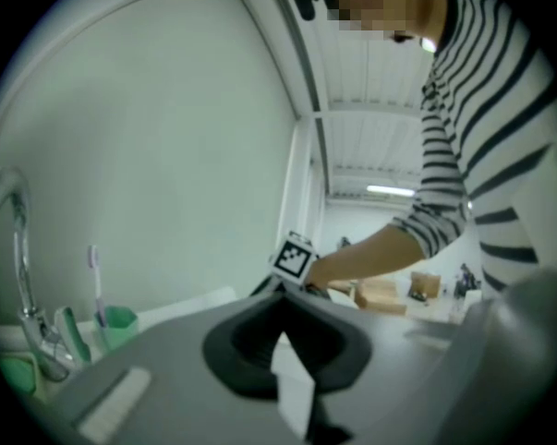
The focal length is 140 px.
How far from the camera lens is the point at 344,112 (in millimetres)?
1341

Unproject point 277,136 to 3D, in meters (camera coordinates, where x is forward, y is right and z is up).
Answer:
(1.065, -0.010, 0.728)

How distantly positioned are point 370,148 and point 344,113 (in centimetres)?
103.9

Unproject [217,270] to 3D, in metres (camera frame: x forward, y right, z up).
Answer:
(0.597, -0.283, -0.225)

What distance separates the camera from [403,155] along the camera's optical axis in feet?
6.174

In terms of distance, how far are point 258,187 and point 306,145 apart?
0.890m

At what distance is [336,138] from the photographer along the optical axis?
6.562 ft

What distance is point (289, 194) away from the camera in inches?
52.04

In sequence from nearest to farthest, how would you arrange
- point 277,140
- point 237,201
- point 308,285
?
point 308,285 < point 237,201 < point 277,140

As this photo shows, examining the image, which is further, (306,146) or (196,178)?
(306,146)

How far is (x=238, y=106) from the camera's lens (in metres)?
0.590

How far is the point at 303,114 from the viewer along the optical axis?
1.423m

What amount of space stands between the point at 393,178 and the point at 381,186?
0.345 m

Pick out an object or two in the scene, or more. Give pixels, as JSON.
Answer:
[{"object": "cup", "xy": [115, 325]}]

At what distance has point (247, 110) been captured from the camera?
0.659 meters

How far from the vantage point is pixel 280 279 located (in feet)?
0.750

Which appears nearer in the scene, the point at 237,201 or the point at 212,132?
the point at 212,132

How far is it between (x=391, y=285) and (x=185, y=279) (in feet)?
8.045
